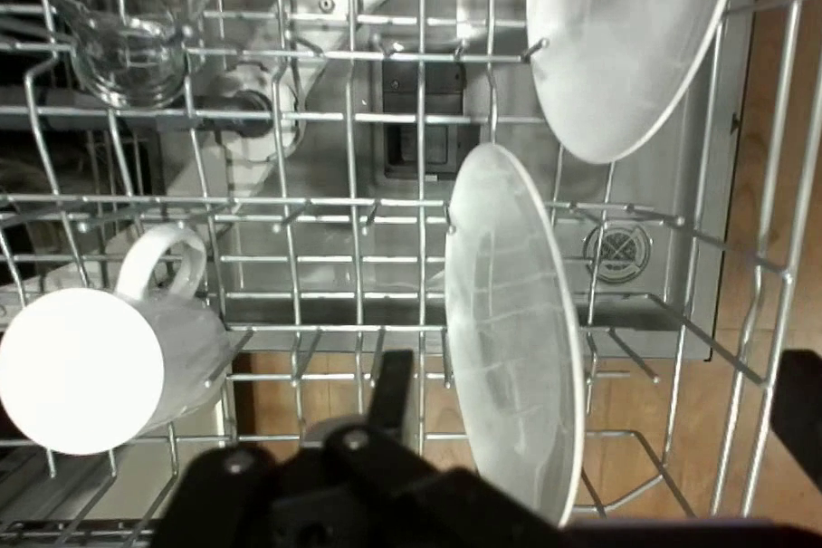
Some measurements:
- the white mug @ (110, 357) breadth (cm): 7.6
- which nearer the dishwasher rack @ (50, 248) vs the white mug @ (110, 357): white mug
